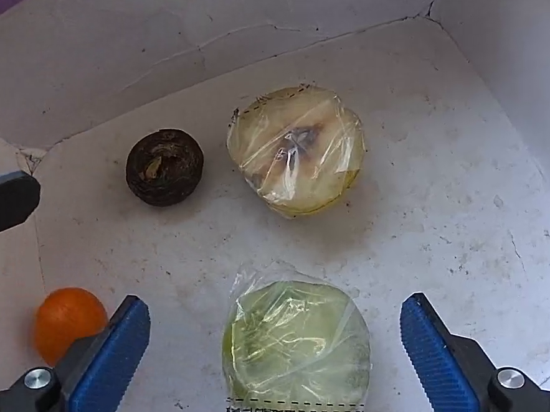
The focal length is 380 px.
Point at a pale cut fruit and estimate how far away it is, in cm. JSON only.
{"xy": [296, 144], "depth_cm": 16.7}
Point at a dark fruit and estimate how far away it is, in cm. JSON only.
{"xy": [165, 163], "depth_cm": 17.8}
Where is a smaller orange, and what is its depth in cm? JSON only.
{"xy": [71, 312], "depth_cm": 14.7}
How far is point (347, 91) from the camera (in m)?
0.212
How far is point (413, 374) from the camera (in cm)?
16.0
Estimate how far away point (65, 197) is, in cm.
19.9
